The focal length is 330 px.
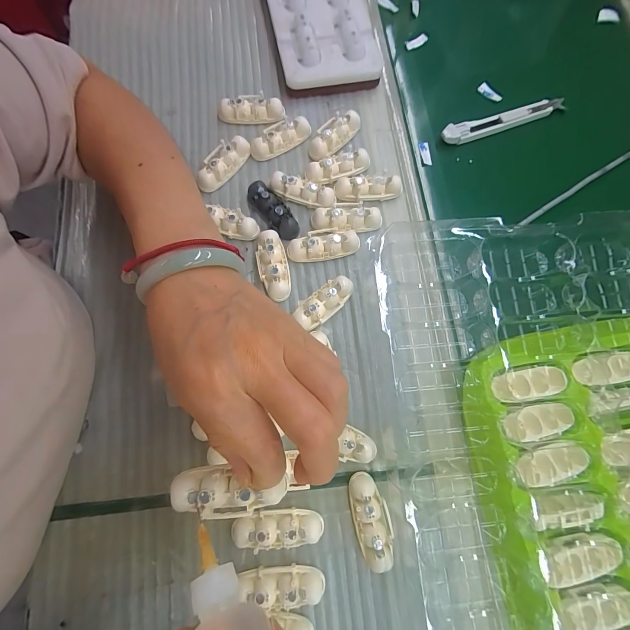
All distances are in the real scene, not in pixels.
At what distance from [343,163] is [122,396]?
279 millimetres

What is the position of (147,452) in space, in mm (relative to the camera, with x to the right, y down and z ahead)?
(-128, 105, 250)

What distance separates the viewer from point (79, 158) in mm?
236

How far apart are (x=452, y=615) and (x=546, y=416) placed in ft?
0.50

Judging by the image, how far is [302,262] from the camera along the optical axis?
0.29 metres

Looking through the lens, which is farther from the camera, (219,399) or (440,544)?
(440,544)

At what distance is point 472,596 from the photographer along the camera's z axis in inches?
8.38

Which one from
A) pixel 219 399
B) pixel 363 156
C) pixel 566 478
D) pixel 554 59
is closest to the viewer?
pixel 219 399

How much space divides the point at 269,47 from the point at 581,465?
1.551ft

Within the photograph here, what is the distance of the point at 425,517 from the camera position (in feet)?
0.75

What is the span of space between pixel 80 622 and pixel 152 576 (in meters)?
0.05

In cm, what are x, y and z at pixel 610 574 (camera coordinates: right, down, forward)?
(20.9, 18.3, 23.1)

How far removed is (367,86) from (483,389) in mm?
316

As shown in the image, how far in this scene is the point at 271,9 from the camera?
344 millimetres

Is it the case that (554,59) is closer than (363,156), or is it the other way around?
(363,156)

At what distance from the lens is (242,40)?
0.35m

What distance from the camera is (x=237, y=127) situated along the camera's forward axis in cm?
32.7

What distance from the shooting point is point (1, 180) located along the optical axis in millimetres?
188

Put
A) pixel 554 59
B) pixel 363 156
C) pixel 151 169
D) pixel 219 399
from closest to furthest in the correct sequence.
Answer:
pixel 219 399 → pixel 151 169 → pixel 363 156 → pixel 554 59

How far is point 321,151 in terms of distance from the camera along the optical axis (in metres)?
0.31

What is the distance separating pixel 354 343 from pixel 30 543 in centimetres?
25.6

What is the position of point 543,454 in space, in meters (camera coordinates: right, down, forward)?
(0.174, 0.106, 0.248)

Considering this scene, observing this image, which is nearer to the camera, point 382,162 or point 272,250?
point 272,250
